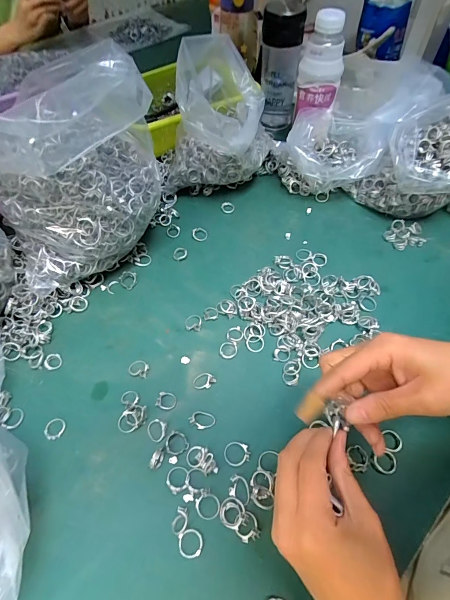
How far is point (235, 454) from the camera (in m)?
0.331
